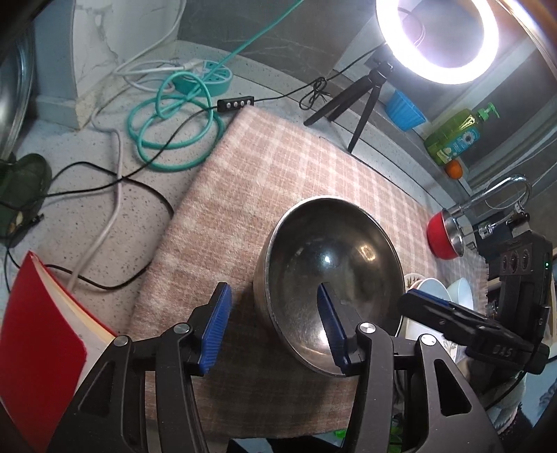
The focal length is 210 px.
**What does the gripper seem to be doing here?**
It seems to be handling a large metal bowl on a cloth-covered counter.

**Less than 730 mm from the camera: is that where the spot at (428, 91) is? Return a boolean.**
True

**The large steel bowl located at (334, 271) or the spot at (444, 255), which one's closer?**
The large steel bowl located at (334, 271).

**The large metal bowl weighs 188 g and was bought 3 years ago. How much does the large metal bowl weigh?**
The large metal bowl weighs 188 g.

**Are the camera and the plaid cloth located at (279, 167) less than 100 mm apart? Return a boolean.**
False

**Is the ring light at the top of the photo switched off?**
No, it's lit.

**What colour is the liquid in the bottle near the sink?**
Green

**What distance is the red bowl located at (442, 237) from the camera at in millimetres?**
320 mm.

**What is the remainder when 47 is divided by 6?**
The remainder is 5, because 6 times 7 is 42.

